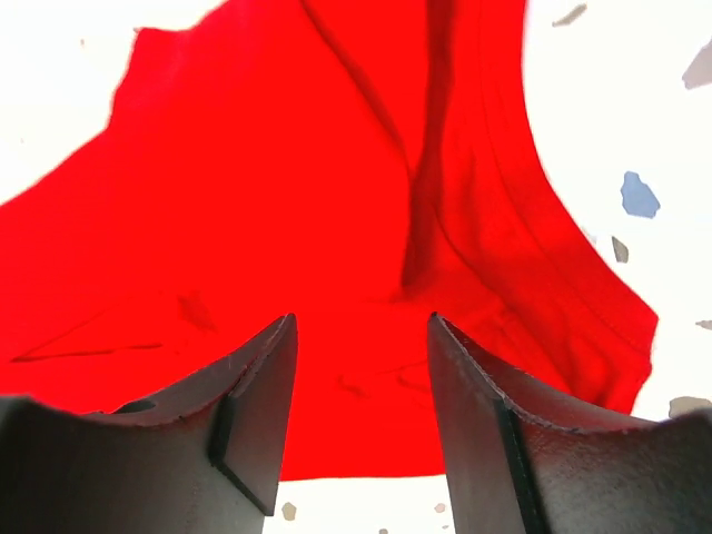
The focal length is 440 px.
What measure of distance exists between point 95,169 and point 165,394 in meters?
0.232

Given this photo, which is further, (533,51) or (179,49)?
(179,49)

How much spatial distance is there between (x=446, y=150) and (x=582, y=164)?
5.8 centimetres

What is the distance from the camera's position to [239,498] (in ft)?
0.278

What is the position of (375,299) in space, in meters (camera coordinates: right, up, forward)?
(0.005, -0.013, 0.226)

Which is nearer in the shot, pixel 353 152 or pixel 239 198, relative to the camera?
pixel 353 152

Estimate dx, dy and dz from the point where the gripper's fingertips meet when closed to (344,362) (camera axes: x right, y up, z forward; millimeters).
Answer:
(-10, -30, 91)

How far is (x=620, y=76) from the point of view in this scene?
174mm

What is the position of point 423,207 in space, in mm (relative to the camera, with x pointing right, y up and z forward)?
(28, 31, 207)

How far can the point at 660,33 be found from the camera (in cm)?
16.7

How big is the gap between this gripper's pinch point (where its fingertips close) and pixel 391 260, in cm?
7.4

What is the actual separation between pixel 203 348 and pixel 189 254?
6.1cm

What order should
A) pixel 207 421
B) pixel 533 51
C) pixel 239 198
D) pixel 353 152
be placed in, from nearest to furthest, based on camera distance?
pixel 207 421
pixel 533 51
pixel 353 152
pixel 239 198

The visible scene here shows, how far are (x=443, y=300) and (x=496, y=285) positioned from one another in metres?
0.026

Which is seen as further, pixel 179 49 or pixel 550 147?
pixel 179 49

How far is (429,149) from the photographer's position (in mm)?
200

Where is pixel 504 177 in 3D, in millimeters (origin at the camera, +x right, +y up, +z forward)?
(62, 43, 193)

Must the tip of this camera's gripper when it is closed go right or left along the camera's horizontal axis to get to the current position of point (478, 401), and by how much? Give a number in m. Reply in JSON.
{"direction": "right", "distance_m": 0.024}

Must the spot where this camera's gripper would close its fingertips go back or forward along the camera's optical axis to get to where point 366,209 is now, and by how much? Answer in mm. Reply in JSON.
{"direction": "forward", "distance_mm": 67}

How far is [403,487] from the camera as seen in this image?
25.0cm

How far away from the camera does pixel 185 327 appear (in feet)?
0.883

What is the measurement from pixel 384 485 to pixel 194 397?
0.207 meters

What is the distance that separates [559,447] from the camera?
0.051 m

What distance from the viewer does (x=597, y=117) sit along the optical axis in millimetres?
179

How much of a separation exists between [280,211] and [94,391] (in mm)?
210

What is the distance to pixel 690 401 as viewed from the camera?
19.1 cm

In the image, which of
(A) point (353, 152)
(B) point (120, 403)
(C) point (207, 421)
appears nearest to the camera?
(C) point (207, 421)
